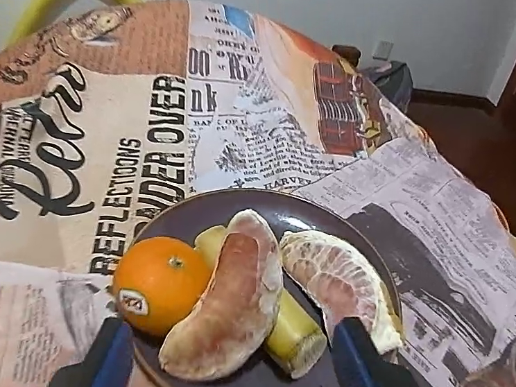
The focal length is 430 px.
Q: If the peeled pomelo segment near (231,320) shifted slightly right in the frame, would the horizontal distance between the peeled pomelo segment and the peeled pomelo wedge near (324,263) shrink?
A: yes
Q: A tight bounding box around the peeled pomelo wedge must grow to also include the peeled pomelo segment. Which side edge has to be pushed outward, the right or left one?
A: left
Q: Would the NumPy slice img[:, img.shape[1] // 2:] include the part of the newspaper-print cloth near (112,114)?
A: no
